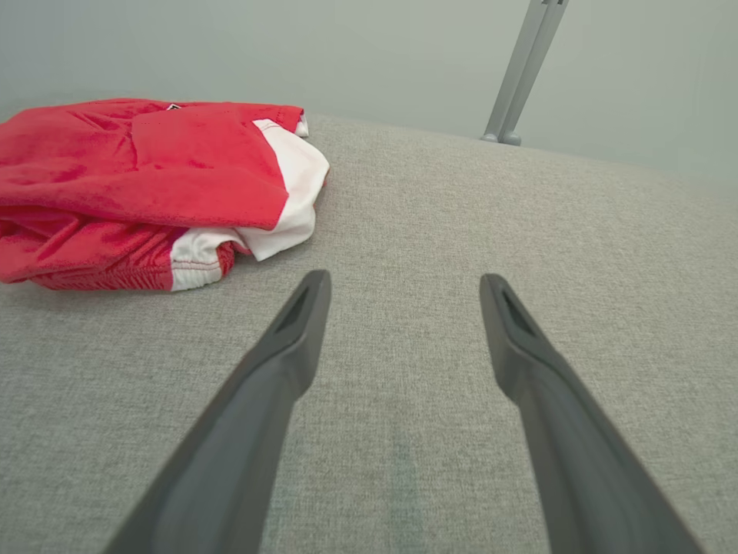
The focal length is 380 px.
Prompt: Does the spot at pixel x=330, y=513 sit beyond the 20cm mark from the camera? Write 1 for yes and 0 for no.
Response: 0

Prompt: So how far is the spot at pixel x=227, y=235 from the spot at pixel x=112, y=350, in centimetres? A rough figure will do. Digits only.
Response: 7

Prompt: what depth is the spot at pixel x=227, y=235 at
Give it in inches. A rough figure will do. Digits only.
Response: 7

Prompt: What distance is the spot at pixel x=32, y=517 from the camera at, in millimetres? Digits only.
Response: 134

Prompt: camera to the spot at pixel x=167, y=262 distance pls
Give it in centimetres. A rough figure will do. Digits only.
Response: 18

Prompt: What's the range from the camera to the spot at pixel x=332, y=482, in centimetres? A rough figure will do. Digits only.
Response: 15

